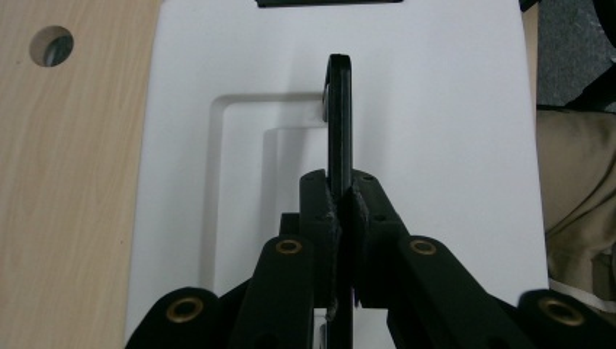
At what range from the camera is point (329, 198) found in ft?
0.30

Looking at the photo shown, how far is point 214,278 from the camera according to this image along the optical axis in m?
0.18

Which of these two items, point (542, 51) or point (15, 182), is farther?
point (542, 51)

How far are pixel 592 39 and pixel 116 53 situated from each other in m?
1.31

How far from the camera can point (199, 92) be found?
0.640 feet

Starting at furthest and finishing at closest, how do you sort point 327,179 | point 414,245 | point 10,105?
point 10,105, point 327,179, point 414,245

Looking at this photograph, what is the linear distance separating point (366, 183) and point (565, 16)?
1.32 meters

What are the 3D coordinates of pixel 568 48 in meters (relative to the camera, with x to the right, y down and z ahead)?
(0.826, -0.399, 0.991)

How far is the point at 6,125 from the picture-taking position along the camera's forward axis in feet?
1.09

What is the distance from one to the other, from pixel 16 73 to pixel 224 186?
13.06 inches

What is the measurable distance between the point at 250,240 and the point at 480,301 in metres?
0.14

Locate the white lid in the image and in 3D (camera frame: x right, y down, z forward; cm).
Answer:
(436,146), at (7.6, -1.7, 18.5)

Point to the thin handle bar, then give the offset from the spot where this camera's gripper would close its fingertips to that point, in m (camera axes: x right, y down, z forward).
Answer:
[339,109], offset (0.001, -0.030, -0.004)

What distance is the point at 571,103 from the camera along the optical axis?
21.58 inches

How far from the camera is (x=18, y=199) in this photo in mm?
319

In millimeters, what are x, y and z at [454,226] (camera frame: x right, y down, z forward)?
(83, 29, 178)

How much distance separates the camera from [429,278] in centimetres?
6.2

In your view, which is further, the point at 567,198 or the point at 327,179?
the point at 567,198

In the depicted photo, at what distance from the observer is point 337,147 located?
10.7cm
